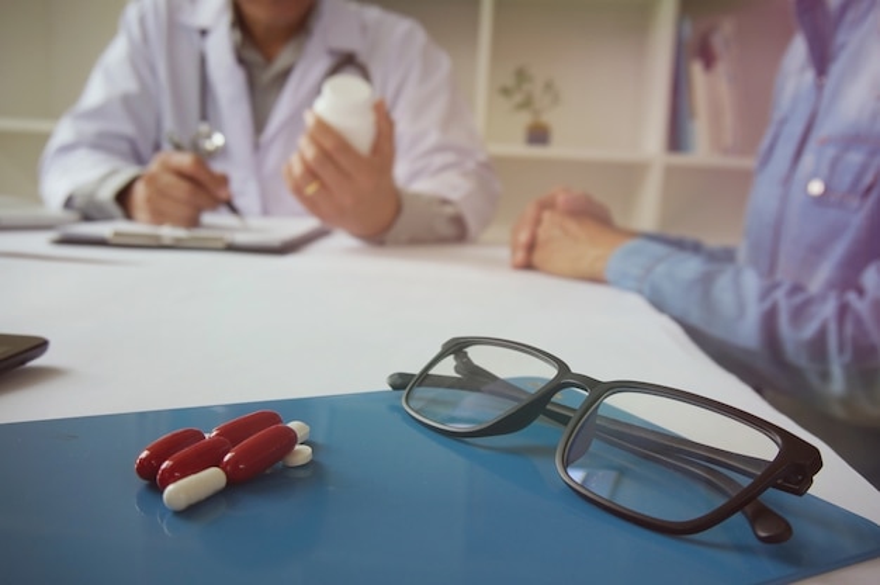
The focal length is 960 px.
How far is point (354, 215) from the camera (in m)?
0.860
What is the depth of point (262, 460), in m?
0.431
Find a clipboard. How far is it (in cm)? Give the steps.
Location: (200, 235)
Opposite edges: (56, 235), (329, 232)
Span in pixels = √((329 - 56)² + (235 - 232)²) = 273 px
True span ≈ 23.2 cm
Depth = focal length · true span / span in pixels = 960 · 23.2 / 273 = 81.6 cm
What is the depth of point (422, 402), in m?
0.490
